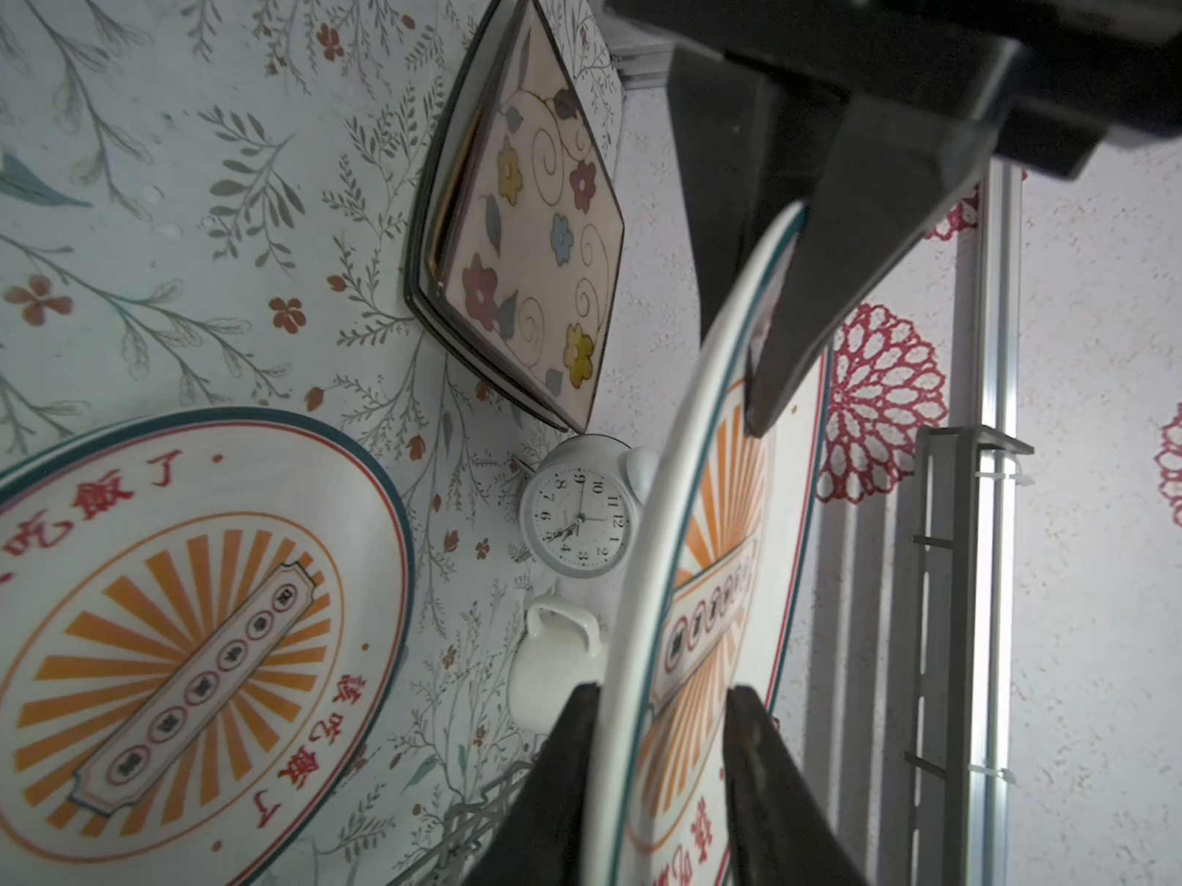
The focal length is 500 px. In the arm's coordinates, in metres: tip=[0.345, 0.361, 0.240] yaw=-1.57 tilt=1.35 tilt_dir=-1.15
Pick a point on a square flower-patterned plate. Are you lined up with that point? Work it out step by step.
Square flower-patterned plate: pixel (530, 231)
Where the gripper would land, going straight down: (665, 716)
Gap right in the picture ≈ 0.227 m (as if seen from straight overhead; perspective puts the point's pixel left of the landing spot)
Gap up in the picture ≈ 0.168 m
Picture right, in the arm's axes = (cos(yaw), sin(yaw)) = (cos(-1.57), sin(-1.57)) = (0.001, -1.000)
Picture up, in the arm's axes = (-sin(yaw), cos(yaw)) = (1.000, 0.001)
Move = gap right × picture right + gap up × picture up = 0.227 × (0.001, -1.000) + 0.168 × (1.000, 0.001) = (0.168, -0.227) m
Goal = tip + move = (0.345, 0.361) + (0.168, -0.227) = (0.513, 0.134) m
Distance to move = √(0.168² + (-0.227)²) = 0.282 m
Lined up (within 0.02 m)? 0.282 ≥ 0.02, so no
